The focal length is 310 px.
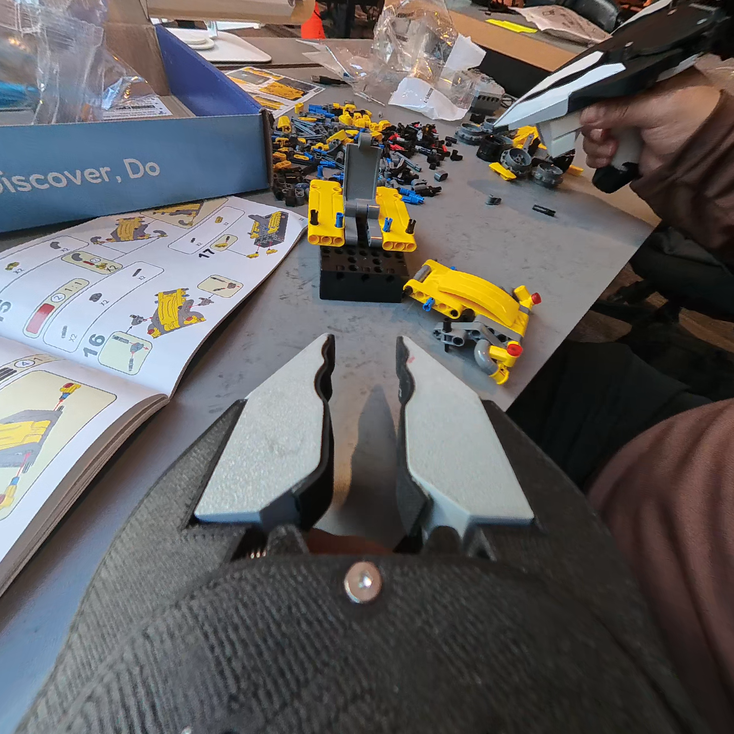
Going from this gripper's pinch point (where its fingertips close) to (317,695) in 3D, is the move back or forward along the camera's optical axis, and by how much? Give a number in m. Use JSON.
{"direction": "back", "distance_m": 0.113}

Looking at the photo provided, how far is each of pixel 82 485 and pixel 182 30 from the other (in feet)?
2.386

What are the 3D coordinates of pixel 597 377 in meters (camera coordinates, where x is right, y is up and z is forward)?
(0.255, -0.012, 0.341)

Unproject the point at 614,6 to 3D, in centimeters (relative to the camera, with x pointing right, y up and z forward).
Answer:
(52.5, 76.4, 65.2)

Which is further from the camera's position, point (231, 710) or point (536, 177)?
point (536, 177)

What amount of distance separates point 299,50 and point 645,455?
0.825 m

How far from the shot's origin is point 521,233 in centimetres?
30.3

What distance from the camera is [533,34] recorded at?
587mm

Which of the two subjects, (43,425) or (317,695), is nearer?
(317,695)

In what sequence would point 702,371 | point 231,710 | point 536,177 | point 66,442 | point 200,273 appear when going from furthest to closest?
point 702,371, point 536,177, point 200,273, point 66,442, point 231,710

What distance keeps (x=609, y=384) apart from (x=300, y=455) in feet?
1.252

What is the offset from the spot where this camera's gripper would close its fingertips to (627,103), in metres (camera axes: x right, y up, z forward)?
(0.229, 0.216, 0.117)

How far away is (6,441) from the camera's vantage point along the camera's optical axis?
112 mm

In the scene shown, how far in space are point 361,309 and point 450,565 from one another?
17.2 centimetres

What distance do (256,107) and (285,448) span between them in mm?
274

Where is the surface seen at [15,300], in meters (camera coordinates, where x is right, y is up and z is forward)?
(-0.178, 0.034, 0.156)

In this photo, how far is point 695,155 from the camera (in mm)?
275

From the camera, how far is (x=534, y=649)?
0.043 metres

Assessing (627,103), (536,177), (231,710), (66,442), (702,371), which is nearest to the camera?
(231,710)

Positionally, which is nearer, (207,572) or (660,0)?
(207,572)

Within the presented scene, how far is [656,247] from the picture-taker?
2.783 ft

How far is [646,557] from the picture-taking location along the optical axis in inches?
8.48

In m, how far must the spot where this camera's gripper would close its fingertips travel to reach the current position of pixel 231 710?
0.129

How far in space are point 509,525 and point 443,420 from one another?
3.1cm

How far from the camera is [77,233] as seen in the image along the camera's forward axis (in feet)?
0.646

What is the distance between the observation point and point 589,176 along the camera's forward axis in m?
0.423

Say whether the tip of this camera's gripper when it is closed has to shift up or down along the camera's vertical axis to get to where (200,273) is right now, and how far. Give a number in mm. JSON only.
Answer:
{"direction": "up", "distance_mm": 44}
